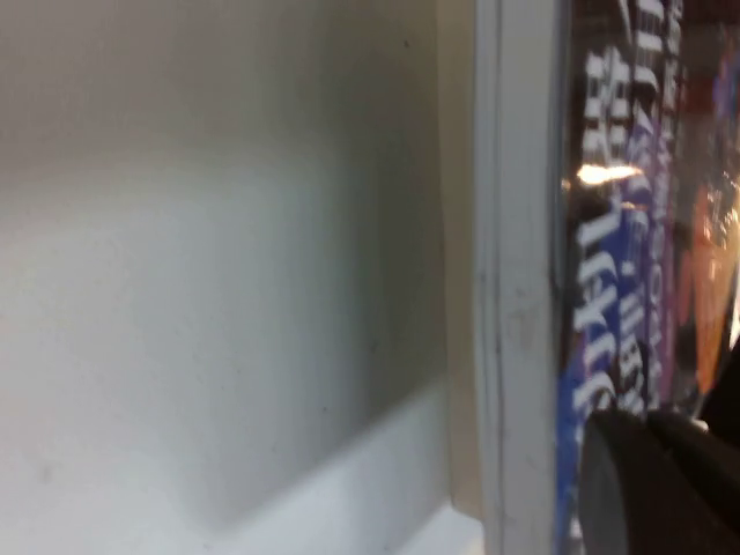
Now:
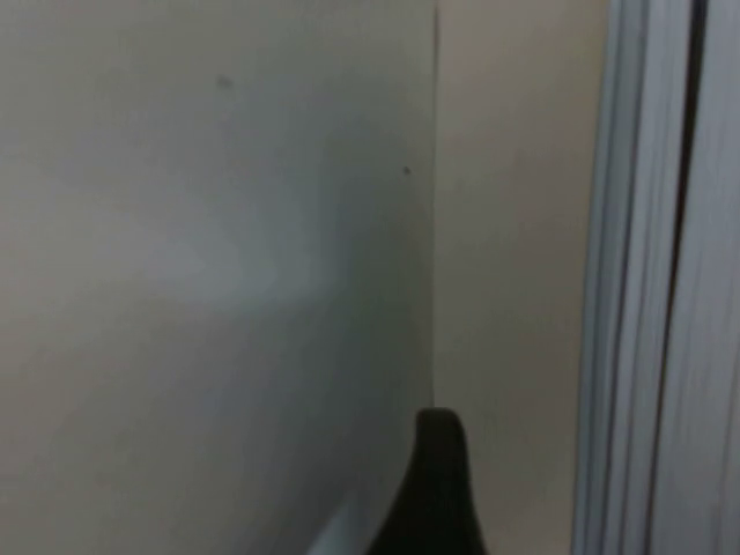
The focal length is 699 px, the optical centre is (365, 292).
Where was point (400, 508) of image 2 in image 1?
on the gripper
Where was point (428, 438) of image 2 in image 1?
on the gripper
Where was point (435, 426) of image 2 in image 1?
on the gripper
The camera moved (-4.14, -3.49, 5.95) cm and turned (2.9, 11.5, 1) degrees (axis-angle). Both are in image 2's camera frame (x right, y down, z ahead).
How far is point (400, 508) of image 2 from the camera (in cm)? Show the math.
Same point in image 1: it moves with the camera, so can't triangulate
Depth ~ 8.3 cm
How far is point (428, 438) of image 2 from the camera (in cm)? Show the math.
Same point in image 1: it moves with the camera, so can't triangulate
Depth ~ 10.0 cm
